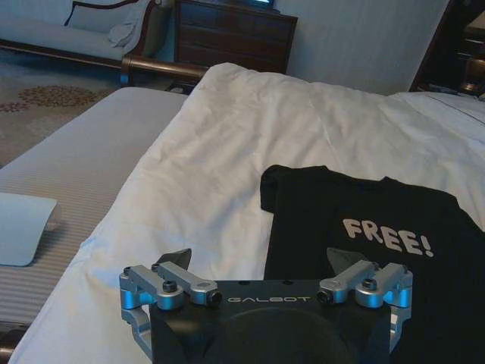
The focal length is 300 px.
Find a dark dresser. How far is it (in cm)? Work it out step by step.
Position in the image: (216, 30)
Edges: (176, 29), (291, 40)
Size in the image = sqrt((291 - 176)**2 + (40 - 29)**2) = 116 px
True size ~ 112.3 cm
Distance = focal length * true size / size in the image = 300 * 112.3 / 116 = 290.4 cm
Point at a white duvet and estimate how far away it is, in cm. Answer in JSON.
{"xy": [189, 195], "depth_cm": 54.5}
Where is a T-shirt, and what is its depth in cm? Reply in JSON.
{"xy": [392, 221], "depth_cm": 60.1}
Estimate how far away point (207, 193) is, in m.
0.572
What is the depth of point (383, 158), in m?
0.877
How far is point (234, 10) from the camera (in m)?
2.774
